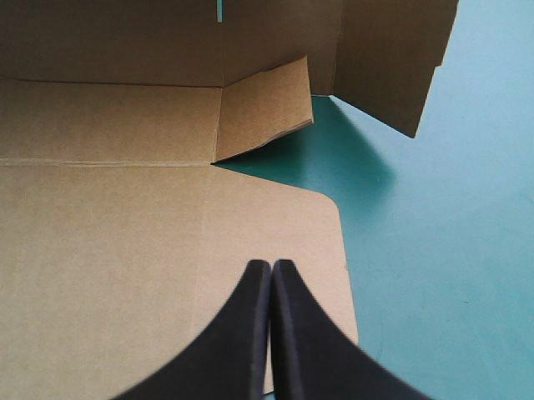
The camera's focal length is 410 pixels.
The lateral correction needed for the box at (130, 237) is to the left.
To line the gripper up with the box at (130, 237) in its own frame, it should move 3.7 inches left and 2.4 inches down.
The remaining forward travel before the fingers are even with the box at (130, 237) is 5.7 inches.
